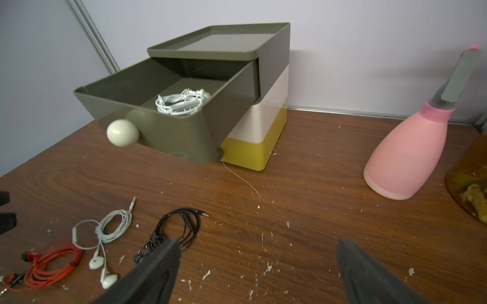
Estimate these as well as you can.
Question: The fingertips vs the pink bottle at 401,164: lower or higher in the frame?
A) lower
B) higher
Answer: A

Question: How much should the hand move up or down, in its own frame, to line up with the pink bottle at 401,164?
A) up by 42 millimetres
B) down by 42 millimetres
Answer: B

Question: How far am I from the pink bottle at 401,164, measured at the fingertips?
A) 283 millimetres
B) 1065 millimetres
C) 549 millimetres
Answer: A

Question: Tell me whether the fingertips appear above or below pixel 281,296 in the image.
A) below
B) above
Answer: B

